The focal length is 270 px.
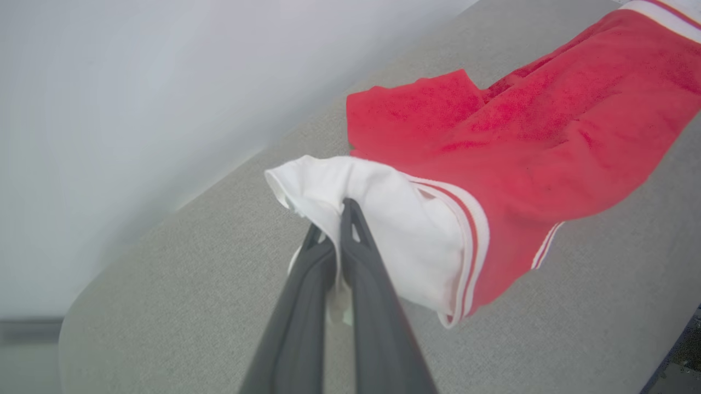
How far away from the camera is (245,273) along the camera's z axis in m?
0.336

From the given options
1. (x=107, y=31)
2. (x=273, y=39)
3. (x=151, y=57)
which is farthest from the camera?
(x=273, y=39)

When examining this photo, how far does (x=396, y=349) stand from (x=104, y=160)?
1.918 feet

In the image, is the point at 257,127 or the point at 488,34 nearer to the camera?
the point at 488,34

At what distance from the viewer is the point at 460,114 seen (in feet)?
1.279

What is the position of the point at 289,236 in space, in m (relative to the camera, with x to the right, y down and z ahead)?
(-0.083, 0.065, 0.352)

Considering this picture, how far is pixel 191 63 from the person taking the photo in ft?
1.388

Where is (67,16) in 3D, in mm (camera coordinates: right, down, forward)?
(-350, -207, 300)

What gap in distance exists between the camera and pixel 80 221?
0.481 m

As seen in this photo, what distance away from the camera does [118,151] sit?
444 millimetres

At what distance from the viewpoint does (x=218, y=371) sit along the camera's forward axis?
28.7 cm

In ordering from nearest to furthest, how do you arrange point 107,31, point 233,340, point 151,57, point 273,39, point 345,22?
1. point 233,340
2. point 107,31
3. point 151,57
4. point 273,39
5. point 345,22

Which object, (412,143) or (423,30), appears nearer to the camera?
(412,143)

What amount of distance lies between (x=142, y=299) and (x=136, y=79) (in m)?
0.320

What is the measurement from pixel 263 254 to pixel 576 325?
14.43 inches

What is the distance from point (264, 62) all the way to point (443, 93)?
0.327 metres

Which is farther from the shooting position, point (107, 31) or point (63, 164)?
point (63, 164)

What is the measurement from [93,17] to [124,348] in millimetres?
422

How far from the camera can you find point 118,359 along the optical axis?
313 millimetres

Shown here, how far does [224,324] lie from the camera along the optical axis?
0.310 m

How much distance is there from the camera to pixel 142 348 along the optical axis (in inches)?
12.33

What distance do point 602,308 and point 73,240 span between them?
2.796 feet

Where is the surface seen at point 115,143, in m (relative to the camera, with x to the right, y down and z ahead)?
(-0.397, -0.072, 0.431)
